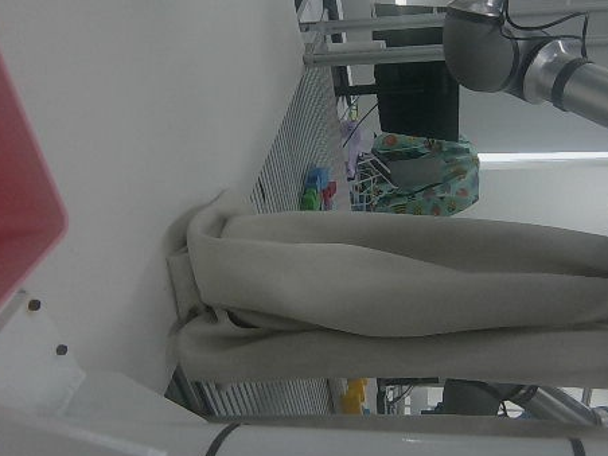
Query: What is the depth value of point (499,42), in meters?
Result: I'd say 0.971 meters.
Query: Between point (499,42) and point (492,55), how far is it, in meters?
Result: Looks like 0.024 meters.
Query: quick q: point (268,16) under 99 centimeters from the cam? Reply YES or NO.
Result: NO
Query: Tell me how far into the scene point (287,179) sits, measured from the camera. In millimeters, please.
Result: 1403 millimeters from the camera.
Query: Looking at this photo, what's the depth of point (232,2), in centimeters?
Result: Somewhere near 106.0 centimeters.
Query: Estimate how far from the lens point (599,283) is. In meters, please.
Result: It's roughly 0.787 meters from the lens.
